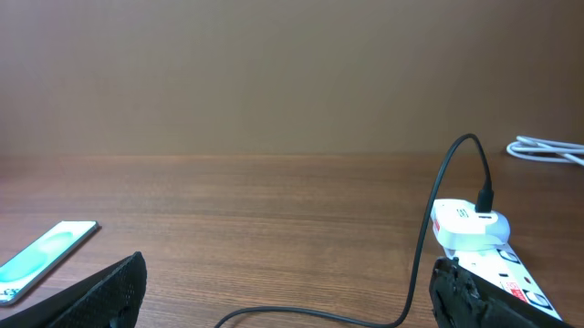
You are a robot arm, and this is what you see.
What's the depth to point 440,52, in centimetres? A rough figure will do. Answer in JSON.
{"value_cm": 51}
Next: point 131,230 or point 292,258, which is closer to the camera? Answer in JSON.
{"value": "point 292,258"}
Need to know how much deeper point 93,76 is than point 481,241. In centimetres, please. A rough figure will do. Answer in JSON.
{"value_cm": 34}
